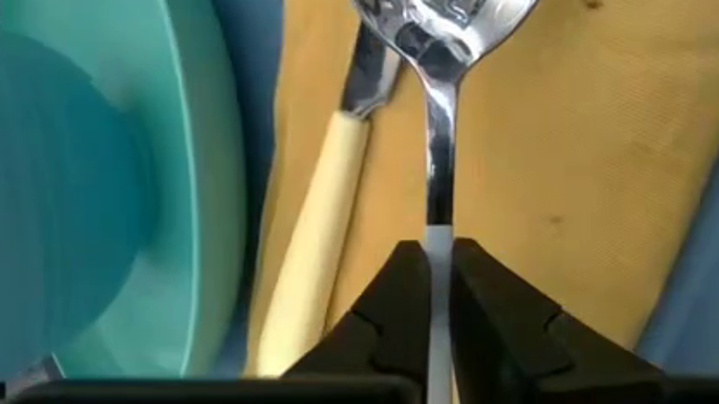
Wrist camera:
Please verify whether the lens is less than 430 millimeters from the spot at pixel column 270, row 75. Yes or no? yes
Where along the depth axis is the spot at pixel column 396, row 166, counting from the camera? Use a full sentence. From where the picture was taken, the spot at pixel column 396, row 166 is about 155 millimeters away.
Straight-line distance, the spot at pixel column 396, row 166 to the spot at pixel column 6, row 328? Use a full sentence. Taking depth into account, the spot at pixel column 396, row 166 and the spot at pixel column 6, row 328 are 147 millimeters apart.
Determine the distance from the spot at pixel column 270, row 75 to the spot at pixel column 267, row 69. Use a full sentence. The vector from the spot at pixel column 270, row 75 to the spot at pixel column 267, row 69 has a length of 3 millimeters.
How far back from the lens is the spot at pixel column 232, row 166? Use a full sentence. The spot at pixel column 232, row 166 sits 185 millimeters from the camera.
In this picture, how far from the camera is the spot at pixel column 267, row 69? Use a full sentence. The distance from the camera to the spot at pixel column 267, row 69 is 195 millimeters.
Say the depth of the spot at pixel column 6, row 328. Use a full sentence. Measured from the camera, the spot at pixel column 6, row 328 is 196 millimeters away.
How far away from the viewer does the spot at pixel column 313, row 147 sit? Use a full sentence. The camera is separated from the spot at pixel column 313, row 147 by 177 millimeters.
